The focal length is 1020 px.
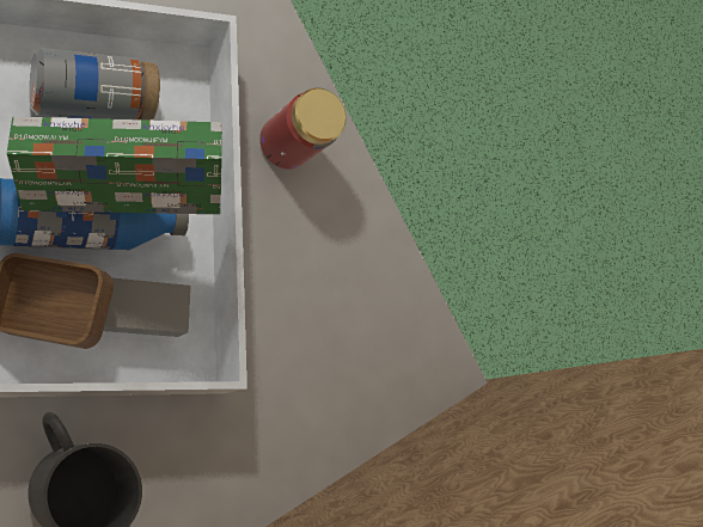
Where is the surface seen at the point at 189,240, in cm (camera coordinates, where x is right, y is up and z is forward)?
(-16.8, 2.4, 104.9)

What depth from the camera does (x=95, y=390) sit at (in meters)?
0.910

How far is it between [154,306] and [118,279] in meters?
0.044

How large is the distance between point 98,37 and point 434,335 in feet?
1.603

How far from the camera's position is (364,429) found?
3.603 feet

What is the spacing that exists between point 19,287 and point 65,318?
0.059m

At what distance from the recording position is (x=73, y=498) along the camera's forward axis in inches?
37.50

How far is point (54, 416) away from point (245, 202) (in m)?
0.318

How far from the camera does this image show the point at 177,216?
99.9cm

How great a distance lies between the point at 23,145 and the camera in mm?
855

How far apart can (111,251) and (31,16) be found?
9.69 inches

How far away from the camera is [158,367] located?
39.81 inches

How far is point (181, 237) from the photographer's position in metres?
1.046

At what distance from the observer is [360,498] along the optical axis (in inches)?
37.80

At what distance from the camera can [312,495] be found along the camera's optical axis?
106.0cm

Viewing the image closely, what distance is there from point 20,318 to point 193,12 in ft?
1.143

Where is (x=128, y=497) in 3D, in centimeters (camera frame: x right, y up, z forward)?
(-20.3, -21.4, 92.1)

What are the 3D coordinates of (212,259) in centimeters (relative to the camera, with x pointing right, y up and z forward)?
(-14.5, 0.4, 105.6)
